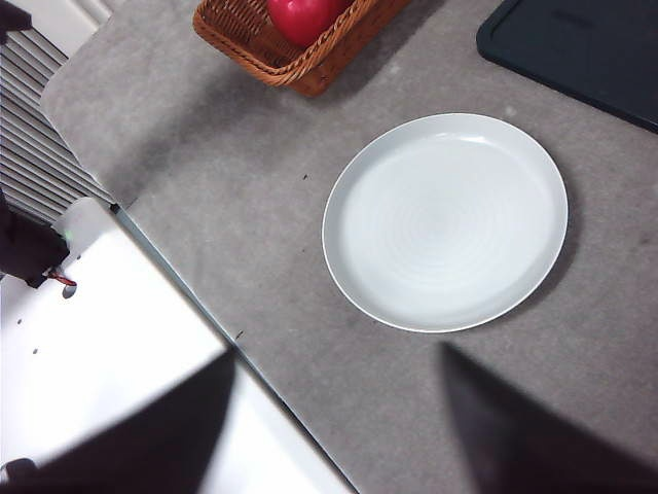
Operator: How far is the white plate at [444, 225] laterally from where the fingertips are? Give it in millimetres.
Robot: right 85
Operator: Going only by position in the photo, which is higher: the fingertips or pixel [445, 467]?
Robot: The fingertips.
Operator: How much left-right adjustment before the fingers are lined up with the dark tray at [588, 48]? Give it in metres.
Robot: right 0.204
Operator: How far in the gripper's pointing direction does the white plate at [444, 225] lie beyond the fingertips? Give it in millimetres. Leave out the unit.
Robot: 244
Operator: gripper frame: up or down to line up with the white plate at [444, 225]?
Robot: down
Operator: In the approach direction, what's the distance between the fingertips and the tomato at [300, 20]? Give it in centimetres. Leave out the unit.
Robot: 39.6
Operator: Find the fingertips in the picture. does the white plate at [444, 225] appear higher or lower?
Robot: Higher.
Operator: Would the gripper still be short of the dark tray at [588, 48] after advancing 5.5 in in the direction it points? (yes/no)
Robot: Yes.
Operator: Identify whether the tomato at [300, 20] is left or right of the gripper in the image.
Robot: left
